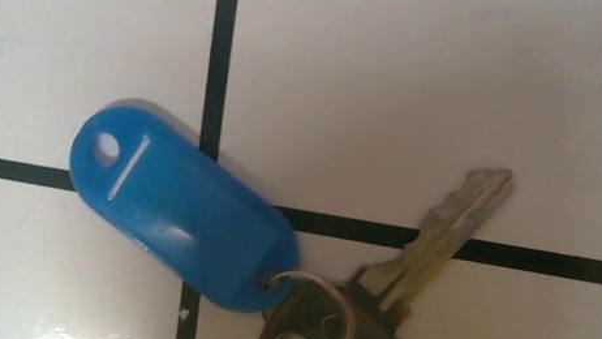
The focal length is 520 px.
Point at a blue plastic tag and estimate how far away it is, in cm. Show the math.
Location: (159, 191)
Endpoints: (80, 129), (270, 276)
Span in pixels = sqrt((270 - 80)^2 + (276 - 129)^2) = 240 px
Real span ≈ 4.4 cm
Distance = focal length * real span / span in pixels = 520 * 4.4 / 240 = 9.5 cm
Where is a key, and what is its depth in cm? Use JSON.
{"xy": [382, 290], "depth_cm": 9.1}
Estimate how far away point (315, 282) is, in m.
0.092
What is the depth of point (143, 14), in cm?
9.3
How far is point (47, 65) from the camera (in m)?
0.098
